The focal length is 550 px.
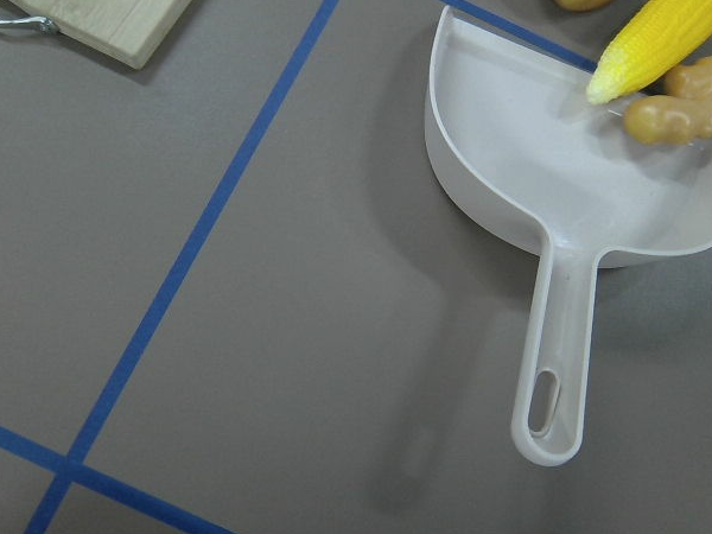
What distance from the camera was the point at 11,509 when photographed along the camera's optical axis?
300 millimetres

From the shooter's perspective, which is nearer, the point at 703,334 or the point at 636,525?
the point at 636,525

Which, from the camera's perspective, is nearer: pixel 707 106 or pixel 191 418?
pixel 191 418

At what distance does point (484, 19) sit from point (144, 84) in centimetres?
25.0

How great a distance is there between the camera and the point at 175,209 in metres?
0.352

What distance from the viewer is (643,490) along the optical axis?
0.338 metres

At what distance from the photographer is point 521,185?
38.1 cm

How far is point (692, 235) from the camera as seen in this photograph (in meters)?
0.357

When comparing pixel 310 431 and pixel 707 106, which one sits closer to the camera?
pixel 310 431

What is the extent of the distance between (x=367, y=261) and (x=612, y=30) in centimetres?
27.1

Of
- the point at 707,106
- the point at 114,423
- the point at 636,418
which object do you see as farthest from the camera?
the point at 707,106

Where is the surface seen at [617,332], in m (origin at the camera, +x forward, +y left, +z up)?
(0.363, -0.173, -0.044)

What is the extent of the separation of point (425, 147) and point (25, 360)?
0.282 meters

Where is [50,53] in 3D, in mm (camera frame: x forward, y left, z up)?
(370, 203, 141)

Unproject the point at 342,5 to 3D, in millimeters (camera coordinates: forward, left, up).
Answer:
(404, 10, 190)

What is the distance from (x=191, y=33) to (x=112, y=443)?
27.2 centimetres

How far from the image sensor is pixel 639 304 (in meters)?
0.369

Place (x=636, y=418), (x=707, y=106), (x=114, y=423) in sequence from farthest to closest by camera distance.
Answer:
(x=707, y=106) → (x=636, y=418) → (x=114, y=423)

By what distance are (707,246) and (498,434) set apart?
166 millimetres

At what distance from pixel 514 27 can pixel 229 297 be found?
289mm

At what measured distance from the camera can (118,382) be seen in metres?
0.323

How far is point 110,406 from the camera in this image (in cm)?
31.9

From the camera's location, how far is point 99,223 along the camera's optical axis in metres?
0.345
